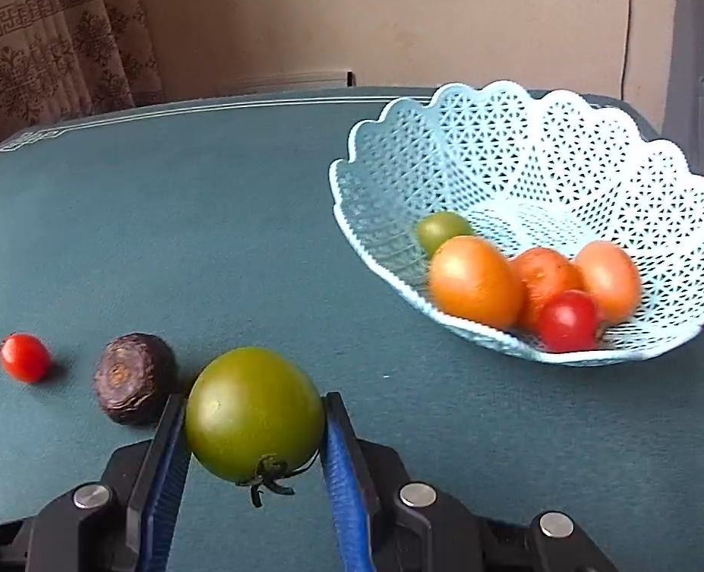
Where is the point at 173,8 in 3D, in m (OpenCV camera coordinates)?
(-0.499, -0.852, 1.164)

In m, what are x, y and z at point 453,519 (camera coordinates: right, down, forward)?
(0.020, 0.041, 0.075)

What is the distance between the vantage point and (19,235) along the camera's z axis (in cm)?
29.7

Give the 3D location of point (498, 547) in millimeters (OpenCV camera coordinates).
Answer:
(29, 46, 73)

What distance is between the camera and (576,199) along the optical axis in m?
0.28

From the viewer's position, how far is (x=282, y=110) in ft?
1.45

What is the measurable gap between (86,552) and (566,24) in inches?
62.78

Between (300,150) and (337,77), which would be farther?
(337,77)

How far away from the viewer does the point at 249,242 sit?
280mm

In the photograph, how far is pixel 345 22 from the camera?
4.023ft

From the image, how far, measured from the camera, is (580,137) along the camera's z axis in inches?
11.04

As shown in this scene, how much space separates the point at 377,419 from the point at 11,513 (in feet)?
0.56

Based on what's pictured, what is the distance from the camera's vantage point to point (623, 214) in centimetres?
25.8

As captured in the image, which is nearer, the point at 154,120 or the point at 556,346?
the point at 556,346

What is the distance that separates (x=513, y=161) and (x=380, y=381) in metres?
0.18

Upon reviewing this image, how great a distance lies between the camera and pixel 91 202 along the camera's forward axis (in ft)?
1.07

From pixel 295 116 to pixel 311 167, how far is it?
10.8cm

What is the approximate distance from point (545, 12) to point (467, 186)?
1281 mm

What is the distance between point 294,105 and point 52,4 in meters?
0.72

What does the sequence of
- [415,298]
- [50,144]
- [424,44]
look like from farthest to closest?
[424,44] → [50,144] → [415,298]

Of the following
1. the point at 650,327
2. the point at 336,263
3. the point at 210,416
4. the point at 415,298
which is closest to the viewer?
the point at 210,416

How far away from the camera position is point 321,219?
29.5 centimetres

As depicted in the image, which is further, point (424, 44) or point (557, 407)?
point (424, 44)
